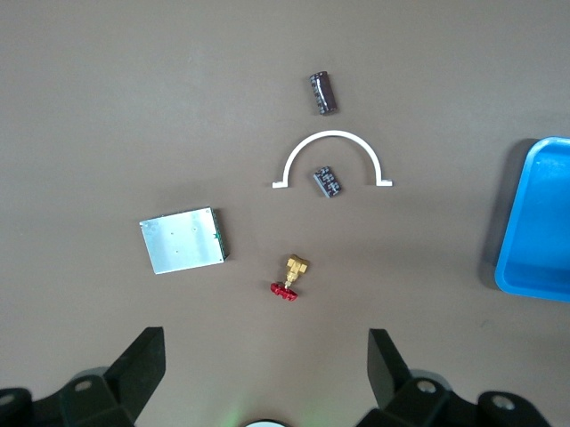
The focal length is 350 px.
Of the spot at pixel x=476, y=334 and the capacitor at x=322, y=93, the one sitting further away is the spot at pixel x=476, y=334.
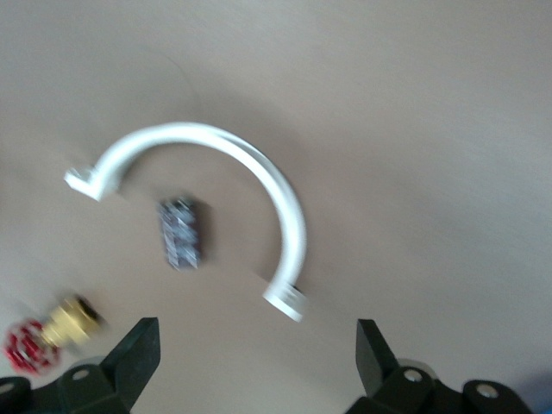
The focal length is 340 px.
Of the spot at pixel x=191, y=29 and the spot at pixel x=68, y=150, the one sitting further away is the spot at pixel x=68, y=150.
